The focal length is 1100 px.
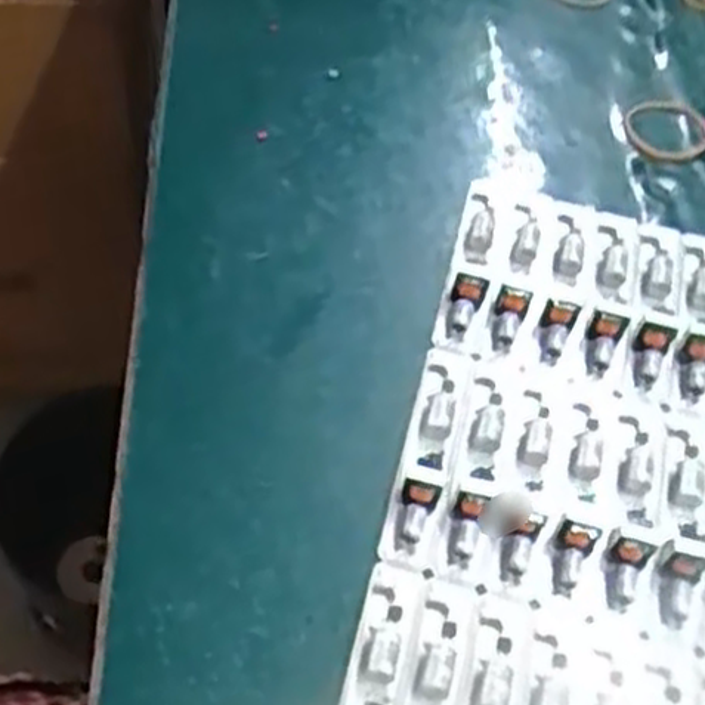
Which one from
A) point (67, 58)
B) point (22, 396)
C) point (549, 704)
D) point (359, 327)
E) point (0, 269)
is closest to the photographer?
point (549, 704)

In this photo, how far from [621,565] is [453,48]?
0.719 ft

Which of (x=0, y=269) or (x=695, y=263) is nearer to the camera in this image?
(x=695, y=263)

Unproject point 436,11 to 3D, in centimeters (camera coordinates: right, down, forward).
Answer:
(3.4, -13.8, 44.1)

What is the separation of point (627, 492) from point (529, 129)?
0.146 metres

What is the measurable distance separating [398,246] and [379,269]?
13 millimetres

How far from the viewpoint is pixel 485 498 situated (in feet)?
1.035

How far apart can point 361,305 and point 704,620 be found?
5.35 inches

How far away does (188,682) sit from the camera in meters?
0.284

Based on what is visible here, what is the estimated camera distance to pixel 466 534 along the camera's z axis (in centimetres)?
30.9

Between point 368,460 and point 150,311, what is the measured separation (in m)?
0.085

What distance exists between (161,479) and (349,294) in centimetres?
8.8

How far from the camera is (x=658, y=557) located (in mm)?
312

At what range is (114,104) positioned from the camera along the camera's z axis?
80.8 cm

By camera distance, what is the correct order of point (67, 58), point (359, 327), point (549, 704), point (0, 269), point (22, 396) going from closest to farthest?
point (549, 704) → point (359, 327) → point (67, 58) → point (0, 269) → point (22, 396)

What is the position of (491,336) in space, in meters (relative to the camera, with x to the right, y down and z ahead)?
(0.044, -0.005, 0.350)

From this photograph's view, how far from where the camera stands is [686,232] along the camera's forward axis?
386mm

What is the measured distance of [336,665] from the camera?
290 mm

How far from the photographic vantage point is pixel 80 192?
88.3 centimetres

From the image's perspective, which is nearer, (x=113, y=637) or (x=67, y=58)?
(x=113, y=637)

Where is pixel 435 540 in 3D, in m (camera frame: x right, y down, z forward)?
(0.023, 0.052, 0.309)

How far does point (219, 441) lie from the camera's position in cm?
31.8
